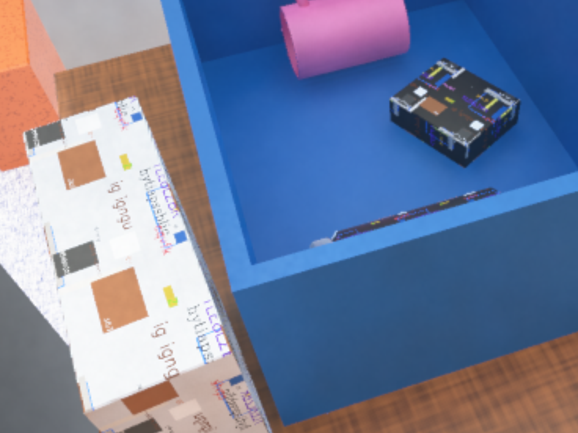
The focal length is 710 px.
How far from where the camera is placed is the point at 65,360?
1.073 meters

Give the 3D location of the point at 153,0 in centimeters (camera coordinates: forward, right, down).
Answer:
(84.5, -15.3, -24.5)

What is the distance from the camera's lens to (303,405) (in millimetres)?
461

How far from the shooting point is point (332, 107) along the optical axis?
0.658 metres

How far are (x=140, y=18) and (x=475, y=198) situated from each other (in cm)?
51.7

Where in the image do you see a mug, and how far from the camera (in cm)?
(343, 22), 63.8 cm

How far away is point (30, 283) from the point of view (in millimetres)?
1479

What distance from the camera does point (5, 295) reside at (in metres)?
0.922

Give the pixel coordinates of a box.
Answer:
(153,325)

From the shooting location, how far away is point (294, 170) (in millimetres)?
616

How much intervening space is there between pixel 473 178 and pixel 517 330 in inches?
6.47

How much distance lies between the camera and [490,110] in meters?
0.590

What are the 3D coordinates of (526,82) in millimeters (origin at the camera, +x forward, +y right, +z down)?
(631, 215, -122)

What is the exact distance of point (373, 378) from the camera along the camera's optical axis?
45.8cm
